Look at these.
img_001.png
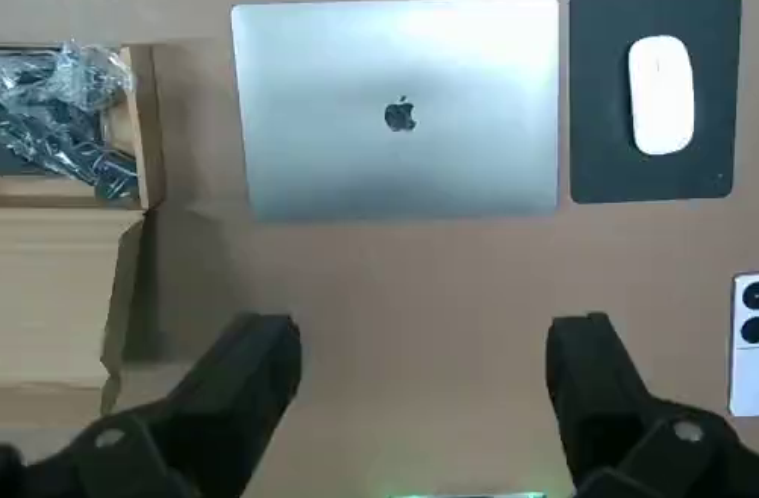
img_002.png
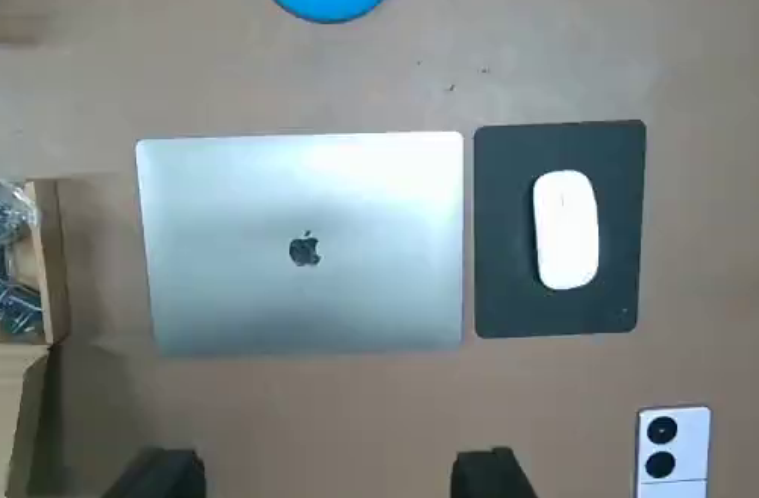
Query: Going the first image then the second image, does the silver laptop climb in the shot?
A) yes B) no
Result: B)
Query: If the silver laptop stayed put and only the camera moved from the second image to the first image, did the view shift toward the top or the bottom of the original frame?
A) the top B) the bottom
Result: B)
